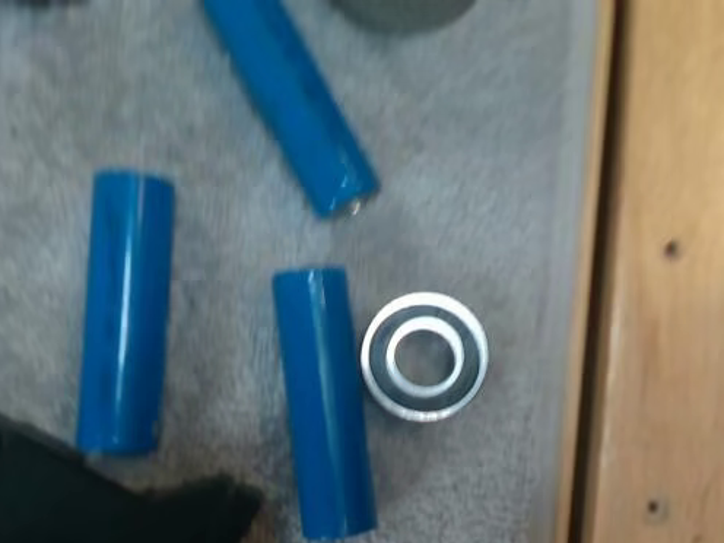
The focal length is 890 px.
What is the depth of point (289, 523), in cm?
21.5
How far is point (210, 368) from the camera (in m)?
0.213
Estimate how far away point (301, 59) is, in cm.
20.8
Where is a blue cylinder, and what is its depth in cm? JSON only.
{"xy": [313, 299], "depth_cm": 20.3}
